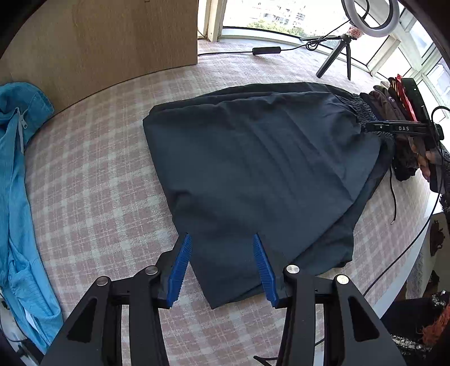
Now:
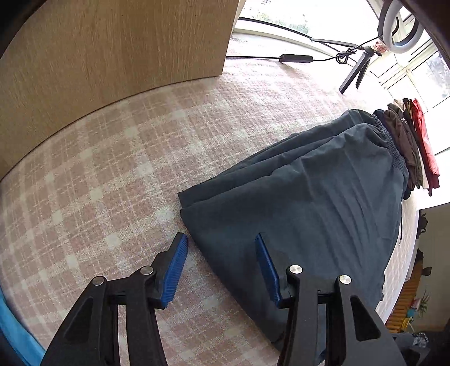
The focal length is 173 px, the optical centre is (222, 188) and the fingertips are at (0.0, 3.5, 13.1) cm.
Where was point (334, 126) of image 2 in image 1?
[278, 88]
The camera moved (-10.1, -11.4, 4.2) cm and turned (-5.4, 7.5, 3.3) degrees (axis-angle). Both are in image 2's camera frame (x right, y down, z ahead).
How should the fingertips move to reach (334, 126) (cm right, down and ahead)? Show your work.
In image 1: (278, 88)
Lens distortion: too large to triangulate
Depth ≈ 21.3 cm
Right of the camera ≈ 17.2 cm
Down from the camera ≈ -9.5 cm
From the fingertips = (right, down, depth) - fingertips = (17.2, -9.5, 21.3) - (0.0, 3.5, 13.1) = (17.2, -13.0, 8.2) cm
Would the fingertips close on that exact spot? no
